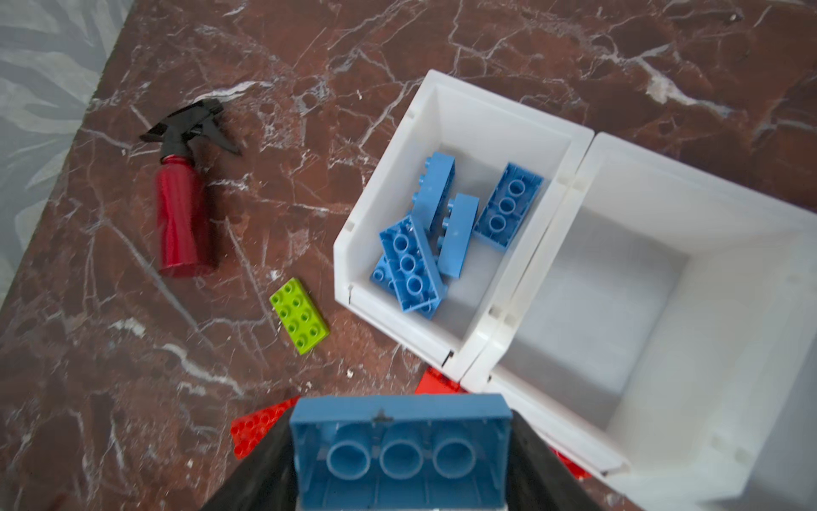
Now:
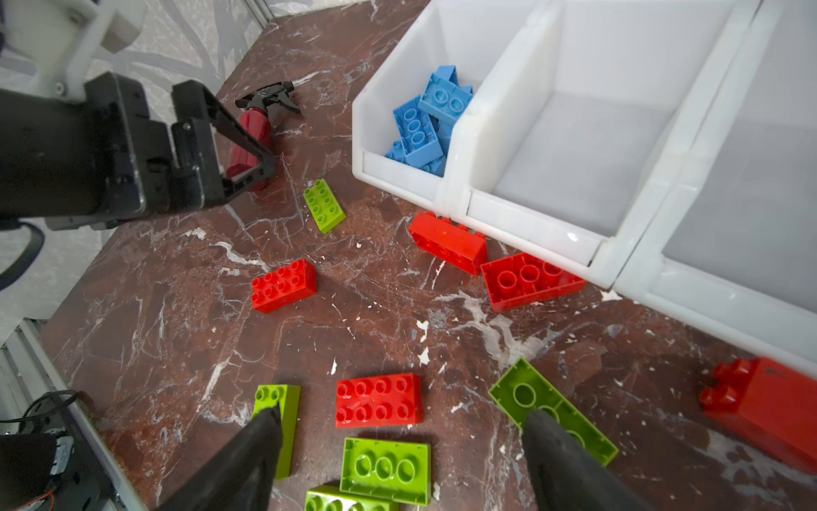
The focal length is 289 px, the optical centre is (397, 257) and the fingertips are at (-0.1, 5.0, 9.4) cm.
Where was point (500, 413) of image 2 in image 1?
out of view
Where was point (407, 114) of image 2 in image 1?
[397, 242]
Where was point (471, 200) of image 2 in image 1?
[487, 385]
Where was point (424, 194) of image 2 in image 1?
[429, 353]
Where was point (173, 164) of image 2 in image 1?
out of view
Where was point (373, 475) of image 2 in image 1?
out of view
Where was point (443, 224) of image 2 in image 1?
[454, 389]
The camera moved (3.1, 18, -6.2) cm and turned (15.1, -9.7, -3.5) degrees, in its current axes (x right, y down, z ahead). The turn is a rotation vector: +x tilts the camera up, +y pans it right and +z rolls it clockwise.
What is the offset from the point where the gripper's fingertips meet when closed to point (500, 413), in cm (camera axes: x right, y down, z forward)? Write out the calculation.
Same point in image 1: out of view, so can't triangulate
Depth ~ 19.9 cm
Right of the camera ~ 7.1 cm
Down from the camera ~ 10.1 cm
From the fingertips = (right, down, depth) - fingertips = (7.1, 10.1, 19.9) - (-0.1, 5.0, 9.4) = (7.2, 5.1, 10.5) cm
Would closing now pinch that exact spot? no
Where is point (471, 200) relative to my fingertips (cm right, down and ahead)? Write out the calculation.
Same point in image 1: (487, 385)
Lens distortion: small
Without the rotation = (487, 385) rotated by (-15.1, 9.7, 3.5) degrees = (555, 516)
Shift in y = 516 - 200 = 316 px
Pixels from centre = 516 - 257 = 259 px
Depth = (focal length * move down - pixels from centre * move ahead) / shift = (289 * 18 - 259 * (-6.2)) / 316 = (5202 - (-1605.8)) / 316 = 6807.8 / 316 = 21.5 cm
Right of the camera ~ 5.5 cm
Down from the camera ~ -4.0 cm
From the fingertips = (right, down, depth) - fingertips = (5.5, -4.0, 21.5) - (-0.1, 5.0, 9.4) = (5.6, -9.0, 12.1) cm
Would closing now pinch that exact spot? no
